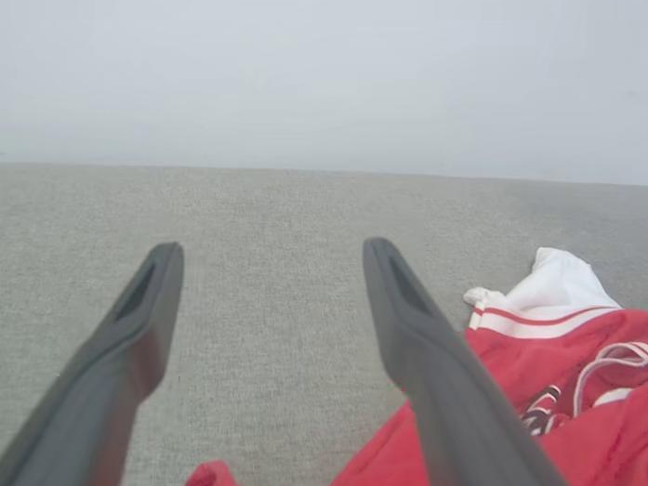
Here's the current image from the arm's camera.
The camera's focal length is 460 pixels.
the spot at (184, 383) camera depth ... 0.25m
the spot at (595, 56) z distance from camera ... 0.66m
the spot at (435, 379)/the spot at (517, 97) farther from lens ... the spot at (517, 97)
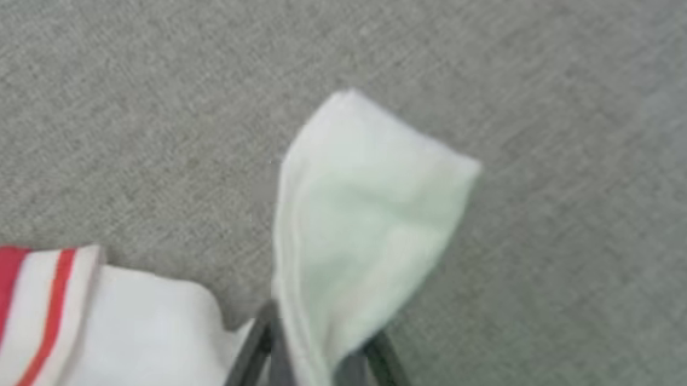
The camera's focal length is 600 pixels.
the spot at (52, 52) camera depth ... 0.15m
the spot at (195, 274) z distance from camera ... 0.12m
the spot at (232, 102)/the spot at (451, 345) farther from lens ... the spot at (232, 102)
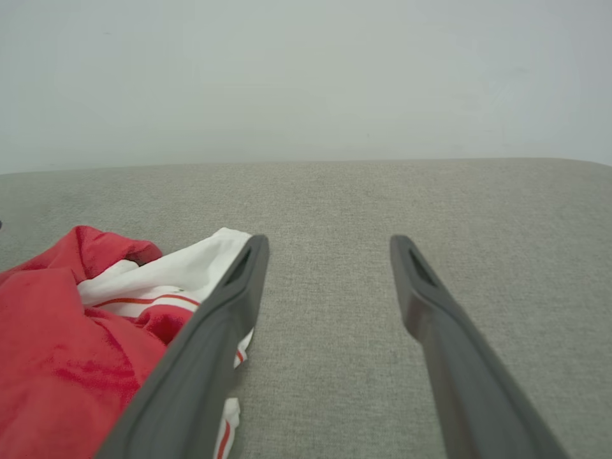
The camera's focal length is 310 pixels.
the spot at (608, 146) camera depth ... 0.50m
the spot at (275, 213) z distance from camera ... 0.31m
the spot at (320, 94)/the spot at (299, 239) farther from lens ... the spot at (320, 94)
